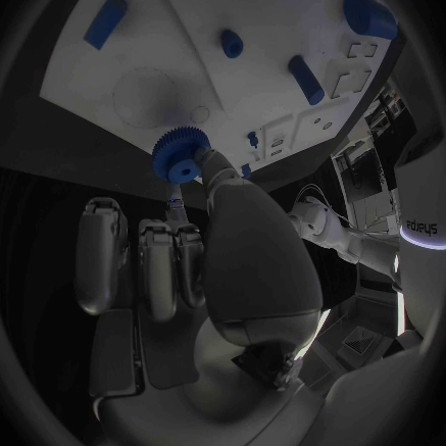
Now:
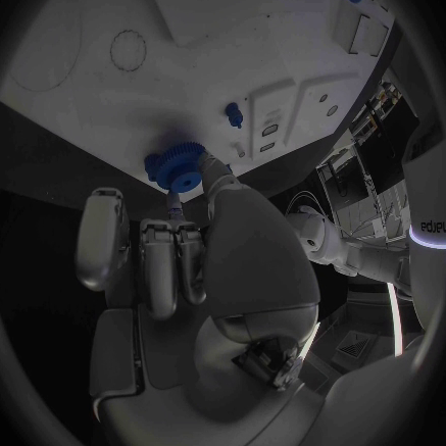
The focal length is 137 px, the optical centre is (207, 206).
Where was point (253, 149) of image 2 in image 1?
[266, 155]
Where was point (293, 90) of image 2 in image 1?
[292, 120]
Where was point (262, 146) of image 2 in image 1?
[272, 152]
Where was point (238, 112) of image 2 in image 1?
[255, 138]
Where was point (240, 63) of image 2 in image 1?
[257, 113]
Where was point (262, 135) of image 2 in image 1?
[272, 146]
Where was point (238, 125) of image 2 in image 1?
[255, 145]
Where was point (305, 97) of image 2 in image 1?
[302, 123]
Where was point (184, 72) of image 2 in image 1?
[226, 121]
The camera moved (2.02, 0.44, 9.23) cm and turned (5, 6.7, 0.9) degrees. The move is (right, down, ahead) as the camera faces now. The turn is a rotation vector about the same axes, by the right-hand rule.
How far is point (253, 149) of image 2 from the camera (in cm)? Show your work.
In image 1: (266, 155)
Lens distortion: too large to triangulate
Depth ≈ 19.2 cm
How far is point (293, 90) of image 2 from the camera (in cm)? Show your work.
In image 1: (292, 120)
Lens distortion: too large to triangulate
Depth ≈ 10.8 cm
